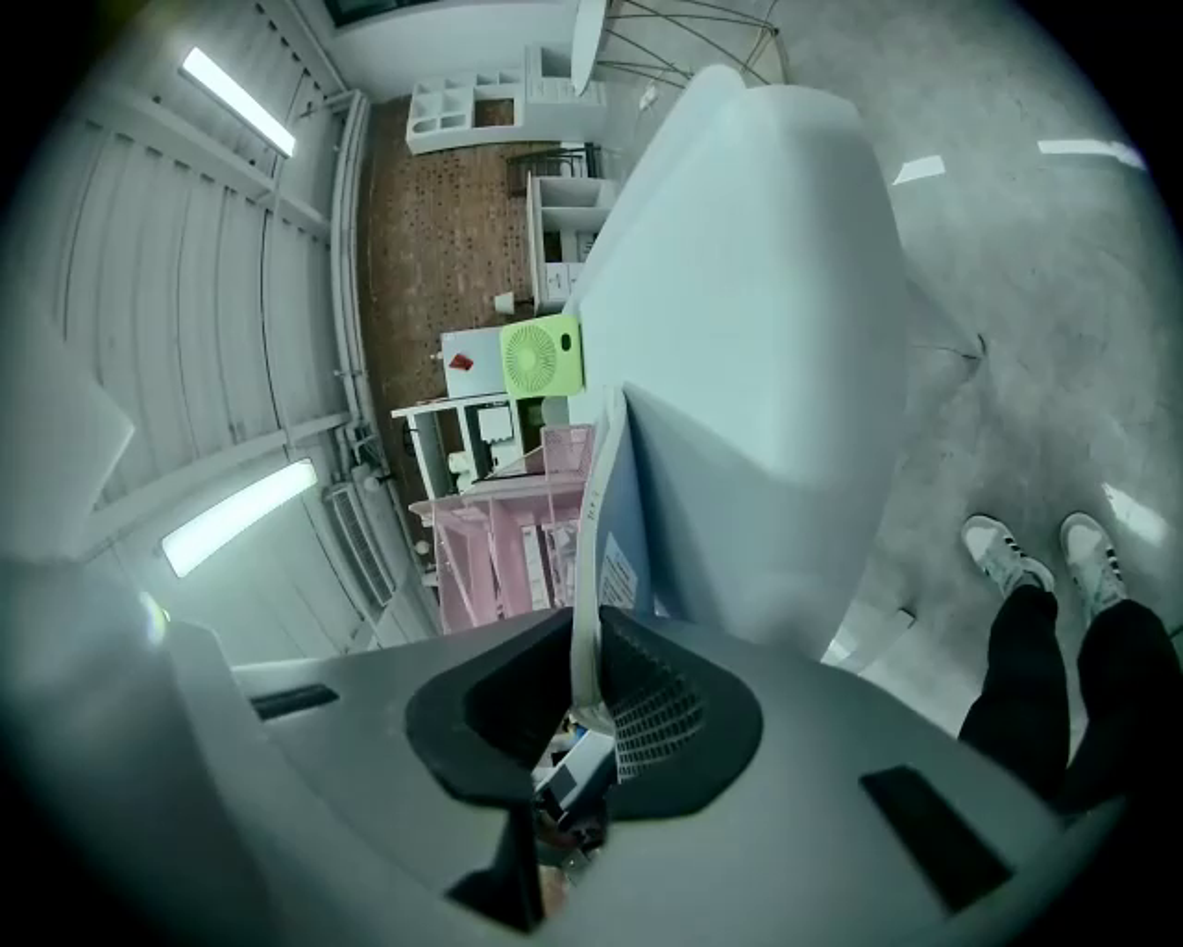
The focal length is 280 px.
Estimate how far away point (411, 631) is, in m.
3.01
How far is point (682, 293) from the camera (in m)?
0.14
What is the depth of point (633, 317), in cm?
21.5
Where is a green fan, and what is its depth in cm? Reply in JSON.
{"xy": [540, 357], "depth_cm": 44.4}
